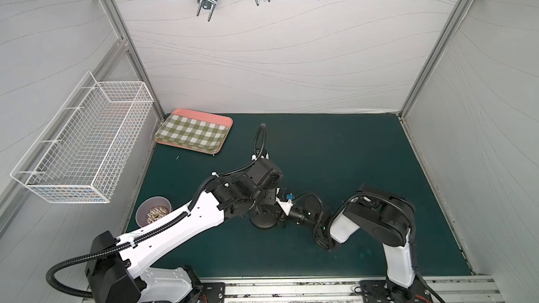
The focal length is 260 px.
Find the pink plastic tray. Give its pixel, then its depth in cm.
(193, 115), 123.2 cm
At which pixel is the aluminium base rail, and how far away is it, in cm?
(242, 296), 76.7 cm
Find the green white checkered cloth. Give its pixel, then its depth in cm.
(185, 132), 116.2 cm
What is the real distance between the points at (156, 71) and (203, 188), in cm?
76.5
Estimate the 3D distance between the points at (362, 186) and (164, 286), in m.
0.488
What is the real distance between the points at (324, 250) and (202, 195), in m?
0.422
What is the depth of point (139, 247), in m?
0.425
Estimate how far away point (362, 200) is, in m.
0.602
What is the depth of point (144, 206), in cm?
87.5
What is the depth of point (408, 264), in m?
0.598
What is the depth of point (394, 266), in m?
0.608
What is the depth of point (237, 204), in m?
0.515
